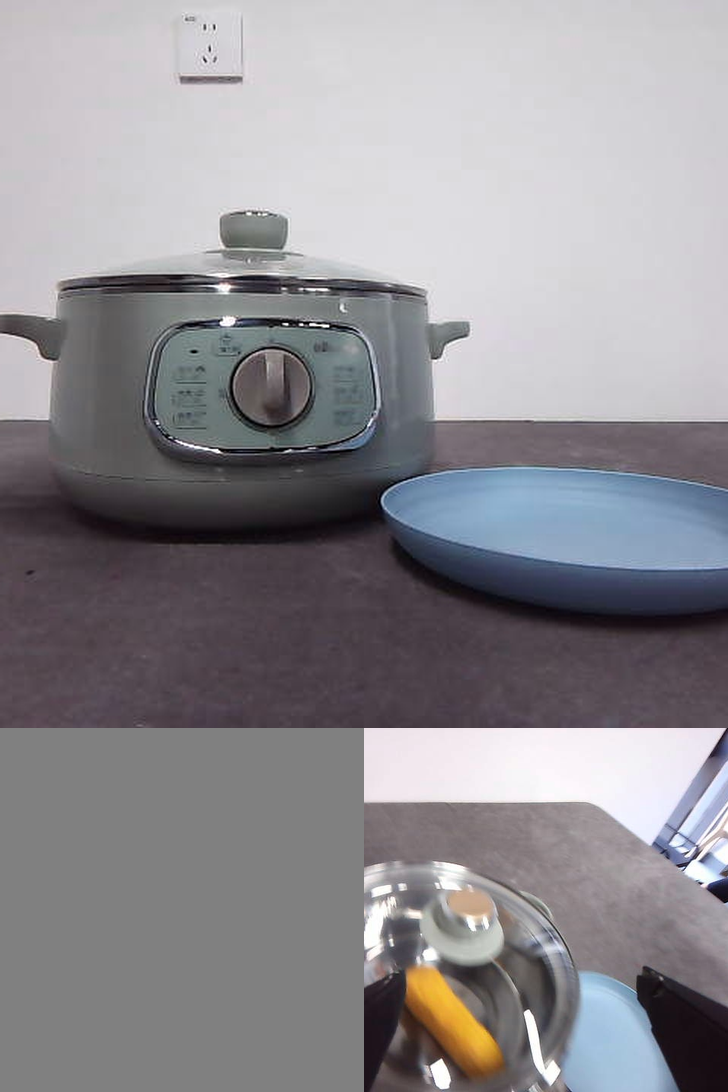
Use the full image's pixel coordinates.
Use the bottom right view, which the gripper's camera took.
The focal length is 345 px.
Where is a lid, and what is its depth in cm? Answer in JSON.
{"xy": [366, 910], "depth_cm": 32.7}
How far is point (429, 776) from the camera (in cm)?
73.9
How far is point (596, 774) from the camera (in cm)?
106.4
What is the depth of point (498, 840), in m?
0.747
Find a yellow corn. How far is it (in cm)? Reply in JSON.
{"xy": [453, 1019], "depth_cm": 31.4}
